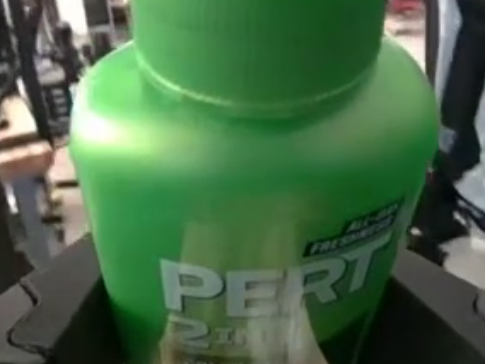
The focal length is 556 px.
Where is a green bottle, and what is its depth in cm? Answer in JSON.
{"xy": [252, 135], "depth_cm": 5.4}
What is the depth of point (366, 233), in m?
0.06
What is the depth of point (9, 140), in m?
1.79
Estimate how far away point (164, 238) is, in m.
0.06
